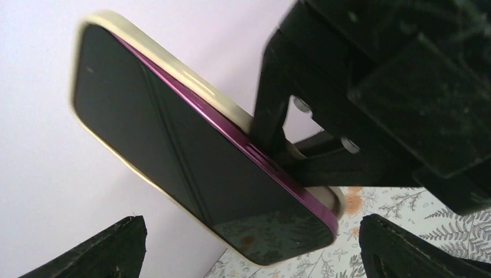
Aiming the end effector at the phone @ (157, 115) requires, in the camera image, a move up.
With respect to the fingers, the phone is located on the left.
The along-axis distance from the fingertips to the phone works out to 0.038 m.
